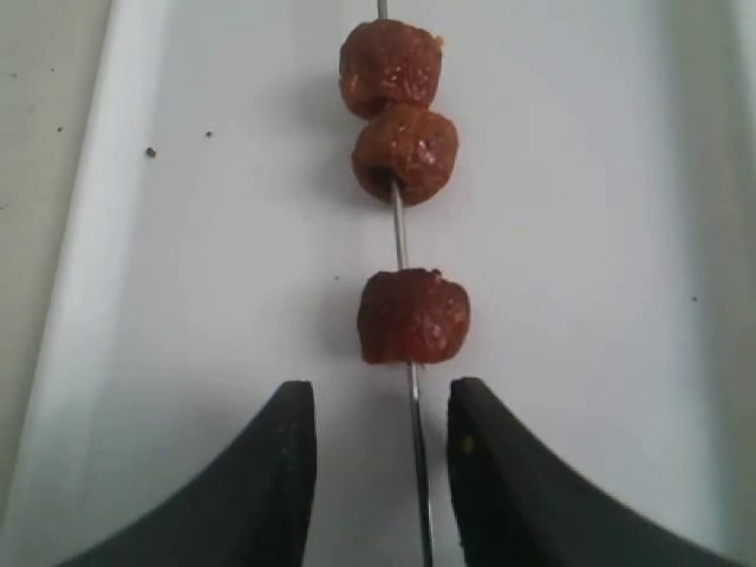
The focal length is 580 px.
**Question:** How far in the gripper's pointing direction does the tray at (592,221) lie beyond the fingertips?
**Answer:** Looks like 1.0in.

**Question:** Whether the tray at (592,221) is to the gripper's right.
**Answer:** Yes

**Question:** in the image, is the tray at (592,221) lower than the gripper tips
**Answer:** No.

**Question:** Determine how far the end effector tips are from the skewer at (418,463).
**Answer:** 0.5in away.

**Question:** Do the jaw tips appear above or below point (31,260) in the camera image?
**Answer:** In the camera image, the jaw tips are below point (31,260).

